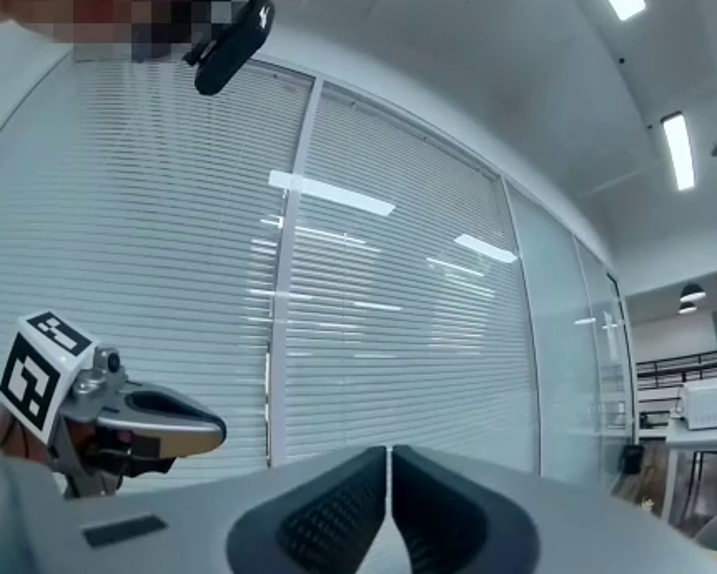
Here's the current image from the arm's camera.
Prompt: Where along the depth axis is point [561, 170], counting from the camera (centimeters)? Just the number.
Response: 206.1

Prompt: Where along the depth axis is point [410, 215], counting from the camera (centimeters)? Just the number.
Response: 89.8

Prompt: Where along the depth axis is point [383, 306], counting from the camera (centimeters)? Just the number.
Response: 73.5

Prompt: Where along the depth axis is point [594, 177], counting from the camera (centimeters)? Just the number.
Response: 234.6

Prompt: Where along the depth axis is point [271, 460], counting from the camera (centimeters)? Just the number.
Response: 47.1

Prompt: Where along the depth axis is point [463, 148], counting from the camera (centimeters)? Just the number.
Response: 120.4

